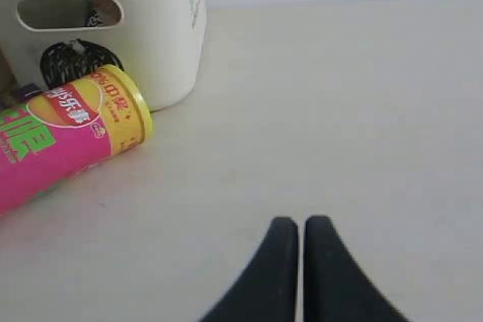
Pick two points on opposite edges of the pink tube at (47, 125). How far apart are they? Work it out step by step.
Actual size ≈ 6.2 cm
Edge pixels: (33, 97), (72, 174)
Apparent size = √((72 - 33)² + (174 - 97)²) = 86 px
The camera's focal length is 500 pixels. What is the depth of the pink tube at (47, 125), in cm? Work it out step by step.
Distance = focal length × actual size / apparent size = 500 × 6.2 / 86 = 36.0 cm
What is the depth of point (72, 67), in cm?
42.6
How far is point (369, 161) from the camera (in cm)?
40.6
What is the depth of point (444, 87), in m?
0.49
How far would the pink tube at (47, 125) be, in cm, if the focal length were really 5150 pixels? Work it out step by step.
Distance = focal length × actual size / apparent size = 5150 × 6.2 / 86 = 371.3 cm
